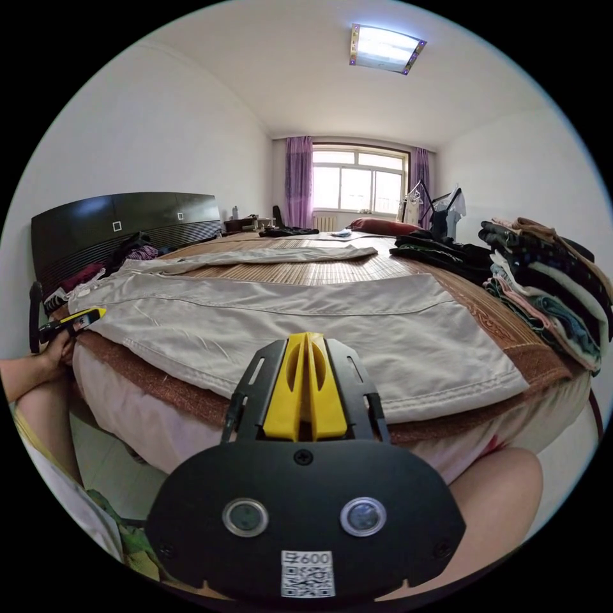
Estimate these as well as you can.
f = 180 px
Q1. What is the distance between the camera and pixel (192,230)? Answer in a sentence.
A1. From the viewpoint of this photo, pixel (192,230) is 1877 mm away.

Q2. Estimate depth: pixel (205,325). Answer in a sentence.
A2. The distance between the camera and pixel (205,325) comes out to 254 mm.

Q3. Range to pixel (415,271)? Answer in a sentence.
A3. The distance between the camera and pixel (415,271) comes out to 454 mm.

Q4. the depth at pixel (350,334)? Answer in a sentence.
A4. The estimated depth of pixel (350,334) from the camera is 237 mm.

Q5. distance from camera to pixel (299,193)? Answer in a sentence.
A5. Measured from the camera, pixel (299,193) is 3728 mm away.

Q6. Can you tell how far pixel (151,334) is from the camera? Answer in a sentence.
A6. In this image, the depth of pixel (151,334) is roughly 218 mm.

